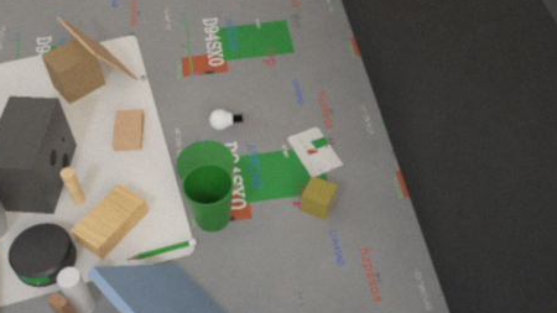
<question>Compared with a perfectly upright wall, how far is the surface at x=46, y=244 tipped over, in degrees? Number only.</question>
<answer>90</answer>
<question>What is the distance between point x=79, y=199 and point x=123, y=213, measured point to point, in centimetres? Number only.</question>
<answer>8</answer>
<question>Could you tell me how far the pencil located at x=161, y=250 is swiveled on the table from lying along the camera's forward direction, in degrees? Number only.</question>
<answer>73</answer>
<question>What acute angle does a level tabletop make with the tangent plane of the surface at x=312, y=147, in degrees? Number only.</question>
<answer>0</answer>
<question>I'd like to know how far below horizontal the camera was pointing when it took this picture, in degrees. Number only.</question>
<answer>52</answer>
